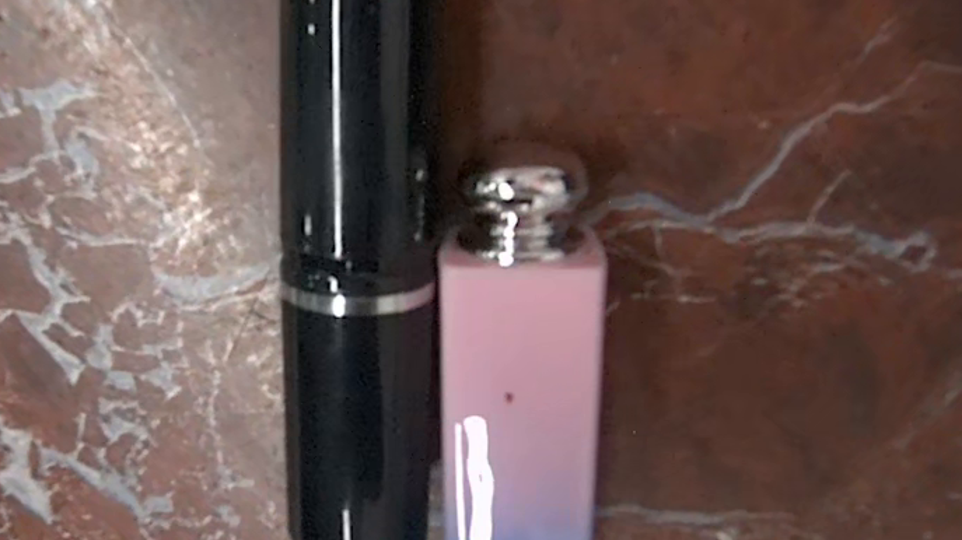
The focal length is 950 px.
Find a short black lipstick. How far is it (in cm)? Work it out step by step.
Pixel: (356, 267)
Endpoints: (280, 265), (437, 265)
Span in pixels = 437 - 280 = 157 px
Physical span: about 2.0 cm
Distance from the camera = focal length * physical span / span in pixels = 950 * 2.0 / 157 = 12.1 cm
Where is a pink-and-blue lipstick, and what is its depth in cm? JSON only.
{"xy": [521, 456], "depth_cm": 12.0}
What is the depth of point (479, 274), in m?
0.114
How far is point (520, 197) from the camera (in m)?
0.114
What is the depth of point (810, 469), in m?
0.137
